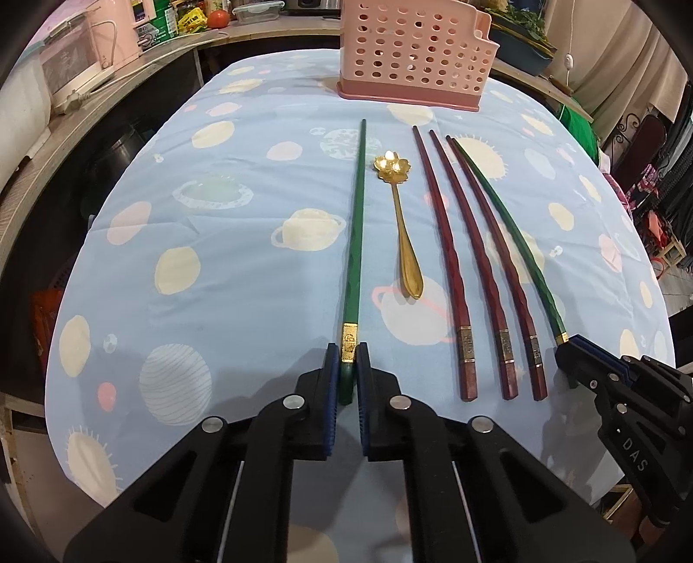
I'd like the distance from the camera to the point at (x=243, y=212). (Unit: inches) about 6.5 in
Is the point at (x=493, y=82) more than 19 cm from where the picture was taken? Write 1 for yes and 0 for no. 1
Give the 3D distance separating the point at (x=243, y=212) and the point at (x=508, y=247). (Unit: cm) about 18.8 cm
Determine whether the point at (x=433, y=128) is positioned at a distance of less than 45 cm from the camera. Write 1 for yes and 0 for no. 1
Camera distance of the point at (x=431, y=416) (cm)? about 6.5 cm
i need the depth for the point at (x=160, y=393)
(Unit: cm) about 10.9 cm
